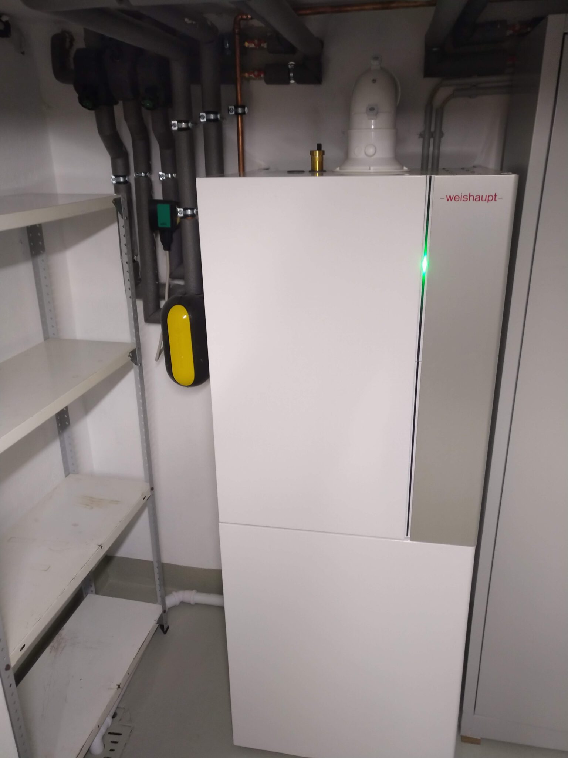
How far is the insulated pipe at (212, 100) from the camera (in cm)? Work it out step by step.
Endpoints: (208, 42), (215, 177)
Real size ≈ 38.1 cm
Size in pixels = √((215 - 208)² + (177 - 42)²) = 135 px
Focal length ≈ 500 px
Depth = focal length · real size / size in pixels = 500 · 38.1 / 135 = 141.1 cm
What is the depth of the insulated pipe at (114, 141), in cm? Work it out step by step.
Endpoints: (101, 106), (123, 177)
Real size ≈ 21.6 cm
Size in pixels = √((123 - 101)² + (177 - 106)²) = 74 px
Depth = focal length · real size / size in pixels = 500 · 21.6 / 74 = 145.9 cm
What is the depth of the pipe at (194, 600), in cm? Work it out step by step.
Endpoints: (165, 600), (223, 598)
Real size ≈ 22.1 cm
Size in pixels = √((223 - 165)² + (600 - 598)²) = 58 px
Depth = focal length · real size / size in pixels = 500 · 22.1 / 58 = 190.5 cm
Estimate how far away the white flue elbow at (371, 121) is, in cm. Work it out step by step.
Endpoints: (376, 56), (375, 173)
Real size ≈ 27.1 cm
Size in pixels = √((376 - 375)² + (173 - 56)²) = 117 px
Depth = focal length · real size / size in pixels = 500 · 27.1 / 117 = 115.8 cm
